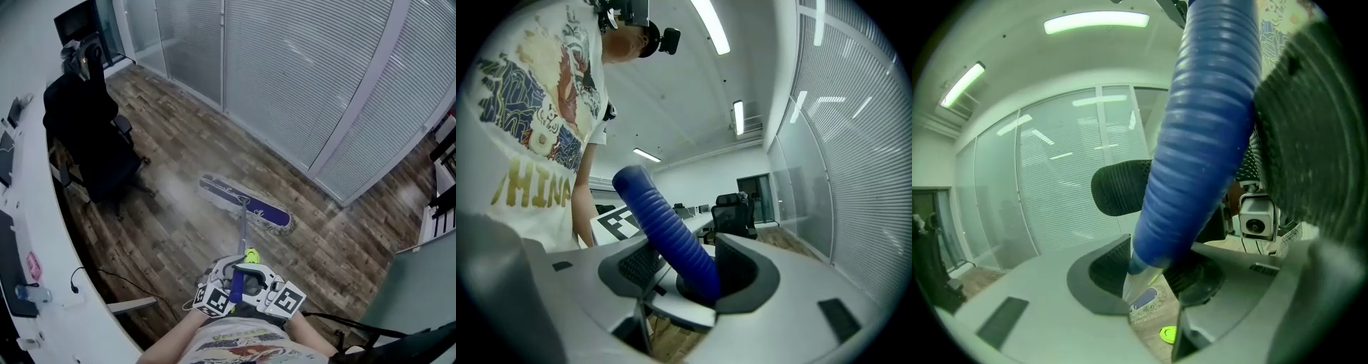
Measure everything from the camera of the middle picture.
<question>I want to know how far the point at column 756, row 94 is from the camera.</question>
<answer>2.09 metres.</answer>
<question>For this image, determine the depth of the point at column 718, row 86.</question>
<answer>2.04 metres.</answer>
<question>What's the camera's distance to the point at column 608, row 142?</question>
<answer>3.44 metres.</answer>
<question>The point at column 655, row 109 — depth?</question>
<answer>2.58 metres.</answer>
